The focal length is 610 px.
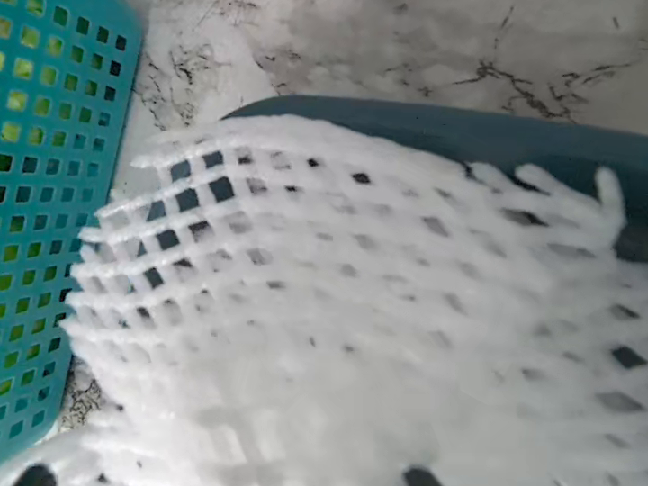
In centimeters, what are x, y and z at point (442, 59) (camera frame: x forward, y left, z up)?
(20.5, -3.8, 5.8)

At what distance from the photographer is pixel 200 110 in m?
0.248

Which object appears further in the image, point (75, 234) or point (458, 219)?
point (75, 234)

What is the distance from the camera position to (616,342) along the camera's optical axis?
11.1 cm

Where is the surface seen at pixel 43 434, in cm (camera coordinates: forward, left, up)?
(27.7, 13.2, -8.2)

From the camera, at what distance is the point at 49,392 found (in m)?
0.271

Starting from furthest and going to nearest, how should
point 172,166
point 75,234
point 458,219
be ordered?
point 75,234 → point 172,166 → point 458,219

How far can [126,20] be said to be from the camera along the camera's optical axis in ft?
0.801

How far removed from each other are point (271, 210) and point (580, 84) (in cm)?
11.2

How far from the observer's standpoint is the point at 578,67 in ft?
0.613

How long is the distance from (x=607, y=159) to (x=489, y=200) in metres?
0.022

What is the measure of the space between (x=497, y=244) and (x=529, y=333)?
0.59 inches

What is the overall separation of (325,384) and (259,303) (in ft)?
0.064

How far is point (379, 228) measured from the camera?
118 mm

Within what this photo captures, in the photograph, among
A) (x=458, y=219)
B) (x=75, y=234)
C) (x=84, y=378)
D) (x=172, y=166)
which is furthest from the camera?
(x=84, y=378)

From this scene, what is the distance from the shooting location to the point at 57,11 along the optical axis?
205mm

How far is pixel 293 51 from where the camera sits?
228mm

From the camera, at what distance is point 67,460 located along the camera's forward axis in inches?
5.97

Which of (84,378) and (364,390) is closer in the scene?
(364,390)

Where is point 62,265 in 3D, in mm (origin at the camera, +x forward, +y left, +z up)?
(252, 115, -9)

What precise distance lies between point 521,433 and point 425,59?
13.0 centimetres

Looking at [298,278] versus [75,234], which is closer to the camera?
[298,278]

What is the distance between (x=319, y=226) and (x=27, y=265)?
15.9 centimetres
